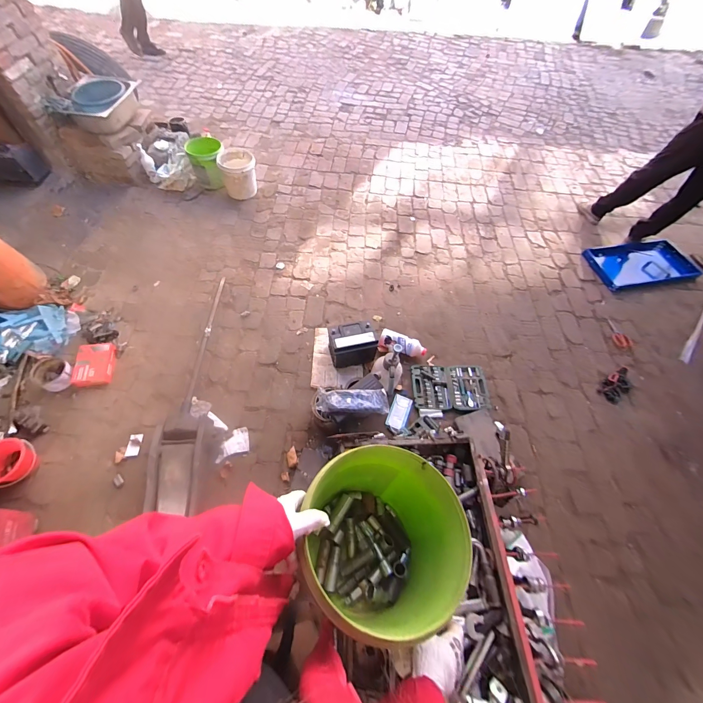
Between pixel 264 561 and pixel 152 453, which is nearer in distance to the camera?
pixel 264 561

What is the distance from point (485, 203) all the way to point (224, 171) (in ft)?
5.717

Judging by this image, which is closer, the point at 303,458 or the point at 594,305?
the point at 303,458

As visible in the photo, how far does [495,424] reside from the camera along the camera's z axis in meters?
1.600

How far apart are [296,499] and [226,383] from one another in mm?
1269

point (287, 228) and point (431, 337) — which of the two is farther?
point (287, 228)

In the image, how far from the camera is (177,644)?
209mm

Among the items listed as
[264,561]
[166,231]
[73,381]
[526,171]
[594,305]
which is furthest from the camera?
[526,171]

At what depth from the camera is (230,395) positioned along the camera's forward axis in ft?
4.920

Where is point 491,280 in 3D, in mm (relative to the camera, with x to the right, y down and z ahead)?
(816, -422, 1871)

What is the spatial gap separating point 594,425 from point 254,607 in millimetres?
1863

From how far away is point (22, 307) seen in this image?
5.270 feet

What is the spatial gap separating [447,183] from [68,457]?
8.840 ft

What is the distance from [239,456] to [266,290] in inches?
37.41

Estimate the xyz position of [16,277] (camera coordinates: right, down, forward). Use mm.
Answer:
(-1672, -373, 1534)

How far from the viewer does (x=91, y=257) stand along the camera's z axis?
1.879 m

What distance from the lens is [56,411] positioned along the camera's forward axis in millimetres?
1435

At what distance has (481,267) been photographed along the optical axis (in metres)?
1.928

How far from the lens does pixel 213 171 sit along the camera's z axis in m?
2.129

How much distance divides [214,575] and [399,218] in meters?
2.212

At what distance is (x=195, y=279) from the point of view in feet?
6.098

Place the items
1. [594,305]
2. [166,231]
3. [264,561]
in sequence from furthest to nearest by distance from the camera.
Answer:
1. [166,231]
2. [594,305]
3. [264,561]

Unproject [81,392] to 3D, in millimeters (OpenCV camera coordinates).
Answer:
(-1290, 193, 1487)
